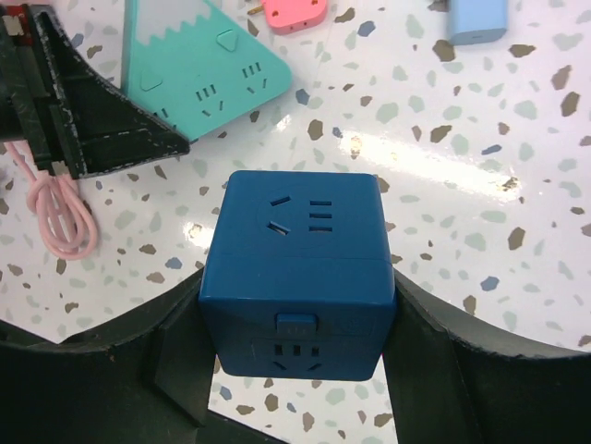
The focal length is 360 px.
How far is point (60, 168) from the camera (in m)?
0.229
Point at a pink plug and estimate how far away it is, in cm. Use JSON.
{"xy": [288, 16], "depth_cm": 31.7}
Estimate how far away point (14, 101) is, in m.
0.205
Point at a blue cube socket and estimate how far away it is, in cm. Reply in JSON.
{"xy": [298, 301], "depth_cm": 10.3}
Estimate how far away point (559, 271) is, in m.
0.312
